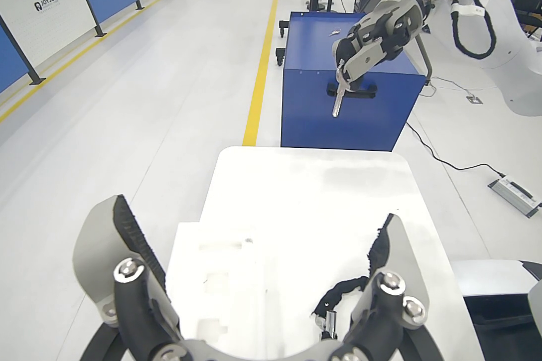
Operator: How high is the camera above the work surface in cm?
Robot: 49.9 centimeters
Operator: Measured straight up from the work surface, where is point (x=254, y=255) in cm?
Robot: 3.0 centimeters
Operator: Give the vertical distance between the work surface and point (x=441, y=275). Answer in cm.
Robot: 0.0 centimeters
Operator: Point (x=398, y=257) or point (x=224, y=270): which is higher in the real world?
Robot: point (x=398, y=257)
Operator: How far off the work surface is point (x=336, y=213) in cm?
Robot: 0.0 centimeters
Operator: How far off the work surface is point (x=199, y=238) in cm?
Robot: 3.1 centimeters
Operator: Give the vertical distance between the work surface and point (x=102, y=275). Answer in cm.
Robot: 42.8 centimeters
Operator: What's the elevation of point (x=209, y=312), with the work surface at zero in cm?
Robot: 2.7 centimeters
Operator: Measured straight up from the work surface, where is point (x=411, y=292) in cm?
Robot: 41.5 centimeters
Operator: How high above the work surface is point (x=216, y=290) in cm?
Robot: 2.6 centimeters
